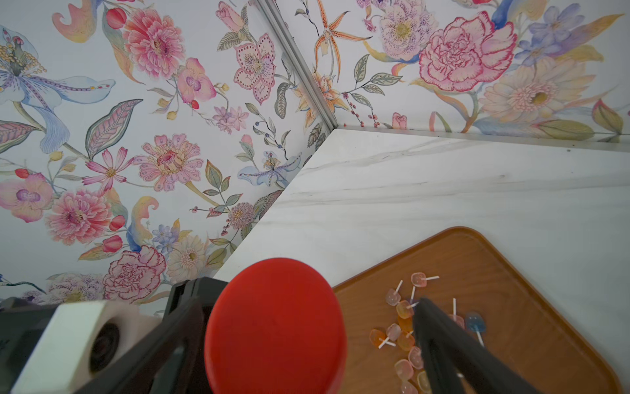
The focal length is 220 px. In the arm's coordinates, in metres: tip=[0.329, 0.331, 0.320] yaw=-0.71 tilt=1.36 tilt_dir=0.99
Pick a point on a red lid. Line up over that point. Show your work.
Red lid: pixel (274, 346)
Spot straight below the gripper: (320, 323)
Error right in the image ~ -0.018 m
Error up in the image ~ -0.009 m
Image right, in the arm's axes = (cos(yaw), sin(yaw)) = (cos(-0.71), sin(-0.71)) = (0.758, -0.652)
Image up, in the arm's axes = (-sin(yaw), cos(yaw)) = (0.652, 0.758)
Move = error right * image right + error up * image up = -0.018 * (0.758, -0.652) + (-0.009) * (0.652, 0.758) = (-0.020, 0.005) m
Goal = tip + move = (0.329, 0.331) + (-0.020, 0.005) = (0.309, 0.336) m
Distance to move = sqrt((-0.020)**2 + 0.005**2) = 0.021 m
Already lined up (within 0.02 m)? 0.021 >= 0.02, so no
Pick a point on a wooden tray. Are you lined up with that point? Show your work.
Wooden tray: pixel (532, 339)
Spot straight below the gripper: (320, 323)
Error right in the image ~ 0.125 m
Error up in the image ~ 0.051 m, after correcting for the viewing angle (in raw pixels, the point is below the landing spot)
Image right, in the arm's axes = (cos(yaw), sin(yaw)) = (cos(-0.71), sin(-0.71)) = (0.758, -0.652)
Image up, in the arm's axes = (-sin(yaw), cos(yaw)) = (0.652, 0.758)
Move = error right * image right + error up * image up = 0.125 * (0.758, -0.652) + 0.051 * (0.652, 0.758) = (0.128, -0.043) m
Goal = tip + move = (0.329, 0.331) + (0.128, -0.043) = (0.457, 0.288) m
Distance to move = sqrt(0.128**2 + (-0.043)**2) = 0.135 m
Lined up (within 0.02 m)? 0.135 >= 0.02, so no
